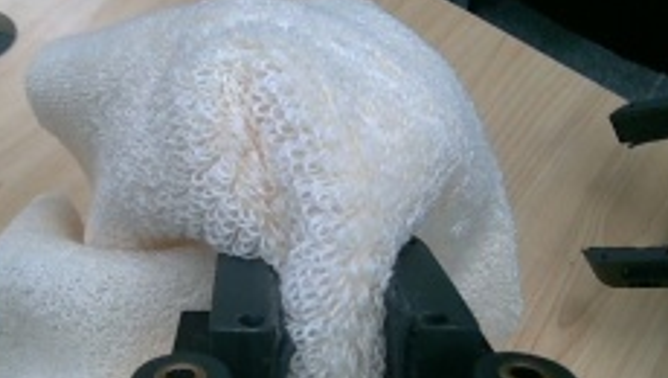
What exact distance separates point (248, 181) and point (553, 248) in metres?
0.298

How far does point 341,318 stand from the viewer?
9.0 cm

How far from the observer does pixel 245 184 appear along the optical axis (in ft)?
0.316

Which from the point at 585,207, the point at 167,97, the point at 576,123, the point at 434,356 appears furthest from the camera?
the point at 576,123

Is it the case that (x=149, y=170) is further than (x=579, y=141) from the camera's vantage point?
No

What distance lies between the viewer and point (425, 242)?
113 mm

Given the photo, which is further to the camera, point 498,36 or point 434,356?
point 498,36

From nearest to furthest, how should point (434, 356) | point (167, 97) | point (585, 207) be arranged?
point (434, 356), point (167, 97), point (585, 207)

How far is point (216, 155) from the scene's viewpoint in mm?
96

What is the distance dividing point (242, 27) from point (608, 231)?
0.324 m

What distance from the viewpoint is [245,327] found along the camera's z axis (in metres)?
0.078

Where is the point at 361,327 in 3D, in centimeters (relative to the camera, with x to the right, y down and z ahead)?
(0.4, 2.0, 9.0)

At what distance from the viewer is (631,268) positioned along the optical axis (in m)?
0.313

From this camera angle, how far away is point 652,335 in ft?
1.116

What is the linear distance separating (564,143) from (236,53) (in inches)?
13.63

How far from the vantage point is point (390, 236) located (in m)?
0.097

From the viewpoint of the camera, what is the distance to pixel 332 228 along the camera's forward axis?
0.093m

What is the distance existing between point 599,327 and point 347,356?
287 millimetres

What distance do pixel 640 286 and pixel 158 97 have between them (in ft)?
0.942

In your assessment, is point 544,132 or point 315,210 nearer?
point 315,210

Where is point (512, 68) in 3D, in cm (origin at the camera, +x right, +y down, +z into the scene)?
(11.5, -7.8, 44.0)

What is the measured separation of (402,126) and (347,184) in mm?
14

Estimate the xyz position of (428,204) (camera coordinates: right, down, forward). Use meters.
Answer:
(0.015, 0.003, 0.108)
